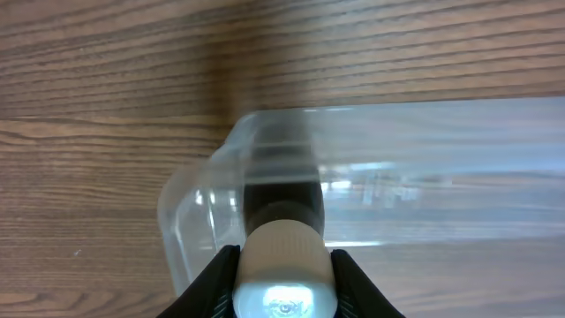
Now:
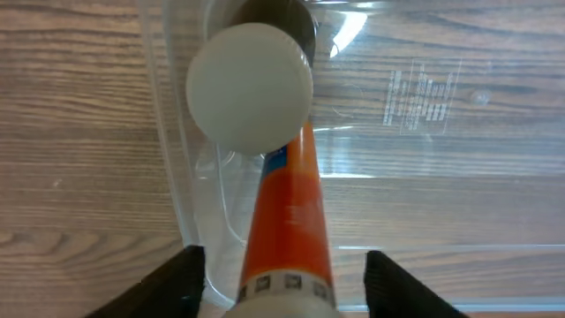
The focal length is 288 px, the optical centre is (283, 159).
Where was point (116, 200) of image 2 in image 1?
[130, 265]
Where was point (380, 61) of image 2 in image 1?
[359, 154]
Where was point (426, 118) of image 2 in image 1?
[401, 198]
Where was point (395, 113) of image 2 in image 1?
[374, 195]
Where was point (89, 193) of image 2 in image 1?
[106, 260]
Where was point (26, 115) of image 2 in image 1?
[52, 200]
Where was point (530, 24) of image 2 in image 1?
[486, 124]
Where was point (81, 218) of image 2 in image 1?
[99, 280]
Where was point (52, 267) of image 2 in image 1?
out of view
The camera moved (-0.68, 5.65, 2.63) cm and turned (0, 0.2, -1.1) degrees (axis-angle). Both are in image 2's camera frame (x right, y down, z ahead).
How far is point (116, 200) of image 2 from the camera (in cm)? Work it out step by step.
Same point in image 1: (130, 265)
Lens distortion: small
Without the rotation = (130, 265) rotated by (0, -0.2, 1.1) degrees = (127, 262)
Parallax in y = 262 - 200 = 62 px
Pixels from centre = 262 - 159 = 103 px
Depth = (focal length * move down - pixels from centre * move ahead) / parallax = (288 * 5.65 - 103 * 2.63) / 62 = (1627.2 - 270.89) / 62 = 1356.31 / 62 = 21.9 cm
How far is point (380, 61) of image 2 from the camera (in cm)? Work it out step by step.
Same point in image 1: (359, 154)
Lens distortion: small
Without the rotation = (359, 154) rotated by (0, -0.2, 1.1) degrees = (358, 155)
Parallax in y = 155 - 61 = 94 px
Pixels from centre = 155 - 159 = -4 px
Depth = (focal length * move down - pixels from centre * move ahead) / parallax = (288 * 5.65 - (-4) * 2.63) / 94 = (1627.2 - (-10.52)) / 94 = 1637.72 / 94 = 17.4 cm
